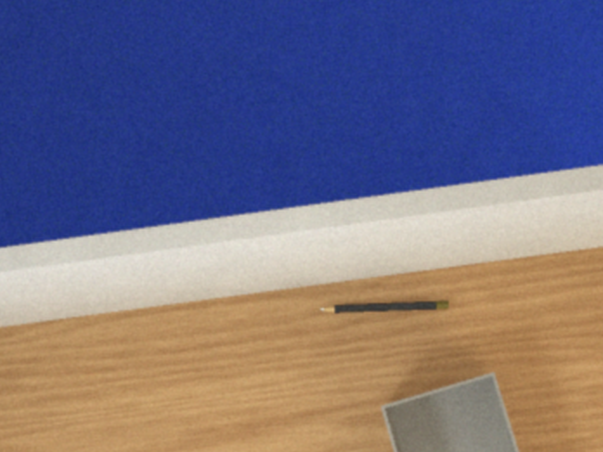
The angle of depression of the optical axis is 77°.
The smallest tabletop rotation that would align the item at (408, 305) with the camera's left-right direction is 1°.
